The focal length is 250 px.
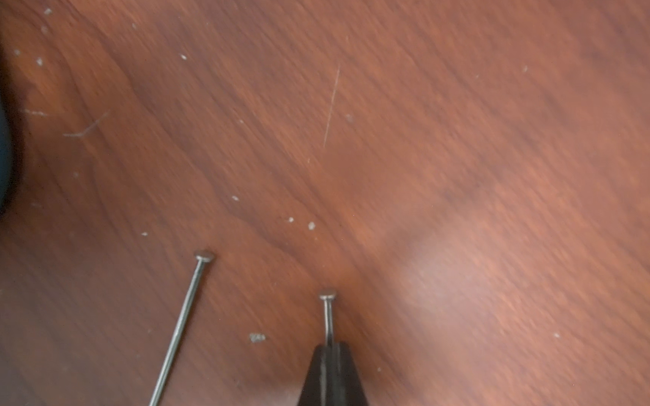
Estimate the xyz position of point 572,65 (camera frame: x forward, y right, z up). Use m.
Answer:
(0.087, 0.088, 0.046)

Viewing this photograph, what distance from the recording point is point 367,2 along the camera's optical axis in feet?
0.300

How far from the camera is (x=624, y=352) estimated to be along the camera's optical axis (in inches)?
3.64

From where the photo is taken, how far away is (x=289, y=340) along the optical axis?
10.1 centimetres

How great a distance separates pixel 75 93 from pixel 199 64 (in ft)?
0.164

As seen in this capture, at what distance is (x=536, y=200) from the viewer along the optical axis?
91 mm

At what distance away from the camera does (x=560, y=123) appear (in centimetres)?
8.9

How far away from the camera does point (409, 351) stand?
98 millimetres

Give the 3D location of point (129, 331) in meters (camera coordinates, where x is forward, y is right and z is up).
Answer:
(0.106, -0.080, -0.049)

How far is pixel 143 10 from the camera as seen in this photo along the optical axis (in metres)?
0.097

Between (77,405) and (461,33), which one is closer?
(461,33)

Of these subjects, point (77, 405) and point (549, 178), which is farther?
point (77, 405)

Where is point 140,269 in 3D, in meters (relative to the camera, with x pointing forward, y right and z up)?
(0.104, -0.073, -0.025)

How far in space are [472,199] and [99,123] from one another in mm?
144

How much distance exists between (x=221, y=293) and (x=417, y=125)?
0.318 feet

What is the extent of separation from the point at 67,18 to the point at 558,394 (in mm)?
231

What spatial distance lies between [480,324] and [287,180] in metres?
0.091

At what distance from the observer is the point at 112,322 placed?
10.7cm

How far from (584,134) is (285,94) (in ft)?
0.358

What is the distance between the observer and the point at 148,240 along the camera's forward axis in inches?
4.07
